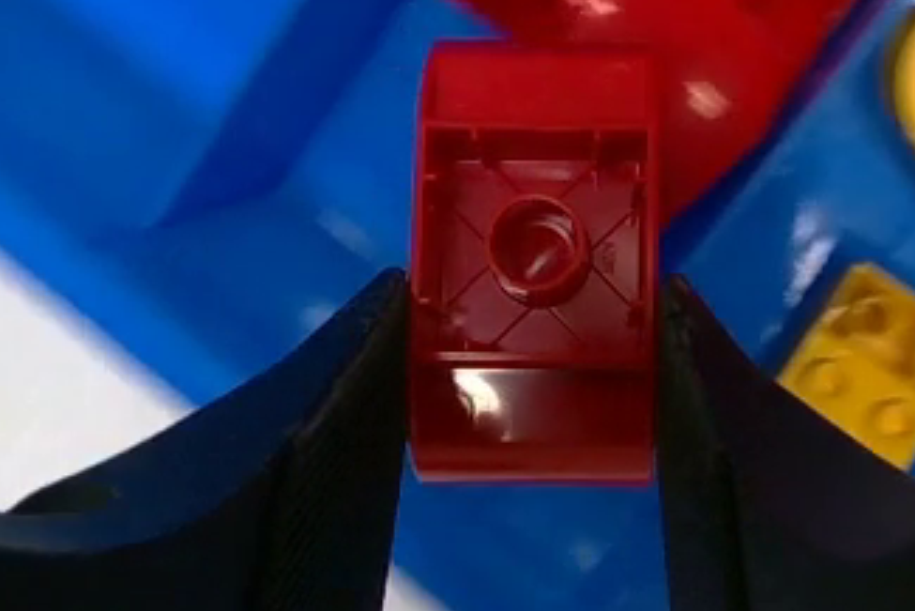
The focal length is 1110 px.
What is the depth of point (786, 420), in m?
0.10
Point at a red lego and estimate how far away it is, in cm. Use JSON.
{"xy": [530, 333], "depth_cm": 13.7}
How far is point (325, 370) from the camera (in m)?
0.11
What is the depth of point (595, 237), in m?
0.14
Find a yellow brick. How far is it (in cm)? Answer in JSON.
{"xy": [888, 344], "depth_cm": 22.5}
